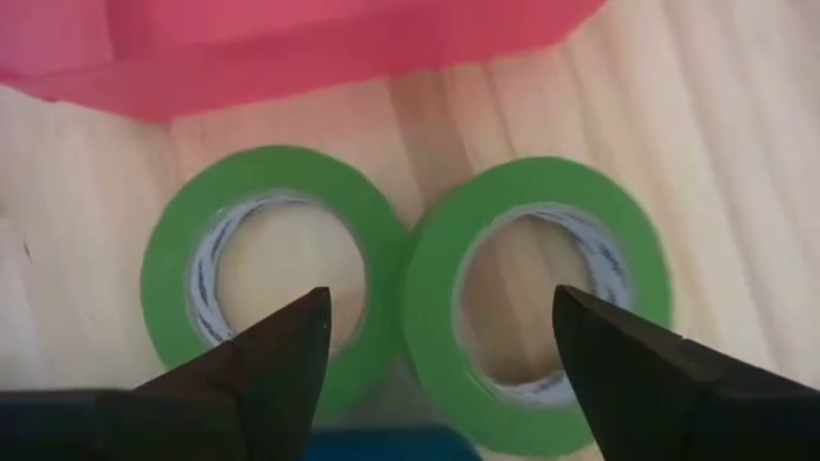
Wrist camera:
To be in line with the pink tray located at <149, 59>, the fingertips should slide 107 mm left.
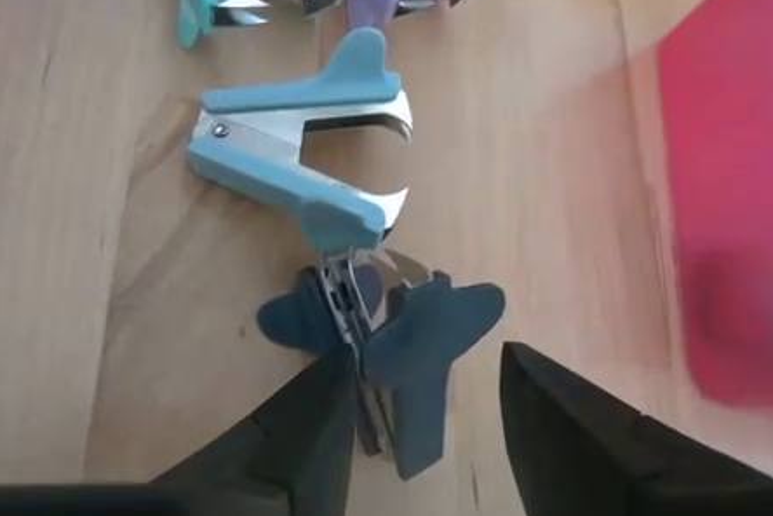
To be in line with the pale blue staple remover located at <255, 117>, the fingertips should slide 42 mm left.
